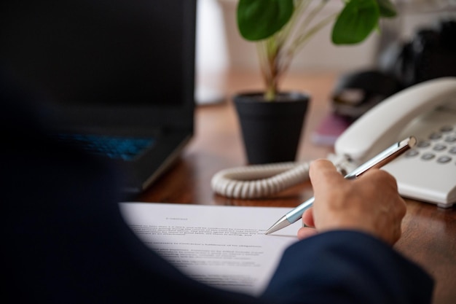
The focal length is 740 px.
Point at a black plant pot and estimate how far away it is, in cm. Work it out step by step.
Location: (271, 125)
Opposite edges: (262, 162), (279, 94)
Span in pixels = √((279 − 262)² + (162 − 94)²) = 70 px
Real span ≈ 9.5 cm
Depth = focal length × real span / span in pixels = 740 × 9.5 / 70 = 100.4 cm
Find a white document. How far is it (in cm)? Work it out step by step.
Location: (214, 241)
Opposite edges: (125, 219), (281, 254)
Span in pixels = √((281 − 125)² + (254 − 219)²) = 160 px
Real span ≈ 15.4 cm
Depth = focal length × real span / span in pixels = 740 × 15.4 / 160 = 71.2 cm
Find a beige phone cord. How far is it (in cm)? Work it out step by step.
Location: (266, 178)
Opposite edges: (212, 188), (353, 165)
Span in pixels = √((353 − 212)² + (188 − 165)²) = 143 px
Real span ≈ 17.8 cm
Depth = focal length × real span / span in pixels = 740 × 17.8 / 143 = 92.1 cm
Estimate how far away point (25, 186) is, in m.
0.479
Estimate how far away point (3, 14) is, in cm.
115.3
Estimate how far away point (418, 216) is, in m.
0.799
